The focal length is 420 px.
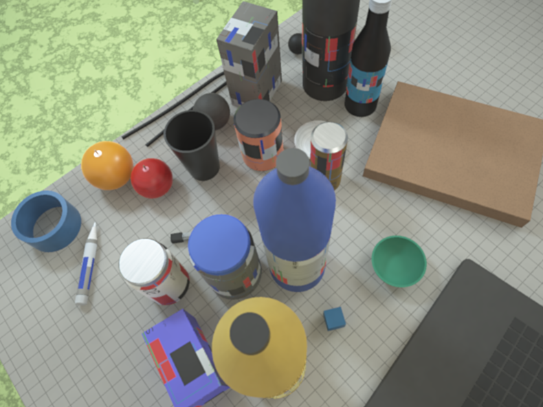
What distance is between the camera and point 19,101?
174.6cm

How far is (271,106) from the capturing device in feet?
2.14

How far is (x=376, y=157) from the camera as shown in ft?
2.27

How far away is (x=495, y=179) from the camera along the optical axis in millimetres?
661

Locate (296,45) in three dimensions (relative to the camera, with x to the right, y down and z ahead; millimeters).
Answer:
(48, -305, 808)

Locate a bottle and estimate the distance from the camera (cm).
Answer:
(295,221), 41.2 cm

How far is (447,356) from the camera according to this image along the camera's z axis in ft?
1.88

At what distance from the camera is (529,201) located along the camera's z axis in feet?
2.10

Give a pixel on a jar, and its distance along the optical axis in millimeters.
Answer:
[154, 271], 537 millimeters

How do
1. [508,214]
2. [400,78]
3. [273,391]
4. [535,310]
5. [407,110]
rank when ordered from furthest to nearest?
1. [400,78]
2. [407,110]
3. [508,214]
4. [535,310]
5. [273,391]

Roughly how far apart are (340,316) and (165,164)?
37.0cm

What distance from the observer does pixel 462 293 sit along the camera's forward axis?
1.988 feet

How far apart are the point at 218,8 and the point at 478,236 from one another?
5.443 ft

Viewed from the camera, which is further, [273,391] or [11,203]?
[11,203]

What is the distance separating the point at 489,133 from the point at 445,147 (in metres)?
0.08

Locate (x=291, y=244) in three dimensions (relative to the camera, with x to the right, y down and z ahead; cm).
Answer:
(2.1, 4.3, 44.2)

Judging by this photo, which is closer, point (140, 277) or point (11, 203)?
point (140, 277)

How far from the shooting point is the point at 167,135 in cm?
64.9

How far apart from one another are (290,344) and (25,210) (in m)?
0.55

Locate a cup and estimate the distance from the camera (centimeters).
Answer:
[192,137], 70.7 centimeters
